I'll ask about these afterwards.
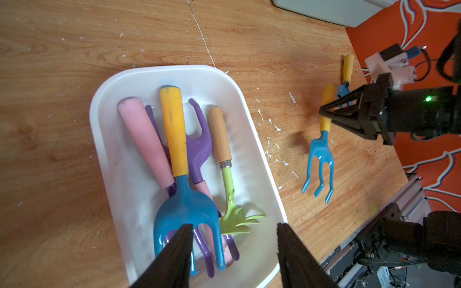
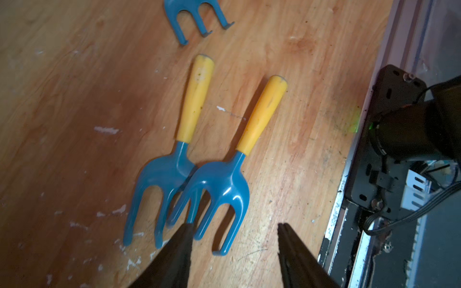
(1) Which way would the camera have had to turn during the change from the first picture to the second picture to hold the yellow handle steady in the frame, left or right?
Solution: right
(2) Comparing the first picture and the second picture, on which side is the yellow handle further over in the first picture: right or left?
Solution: left
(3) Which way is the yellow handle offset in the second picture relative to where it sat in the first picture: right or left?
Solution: right
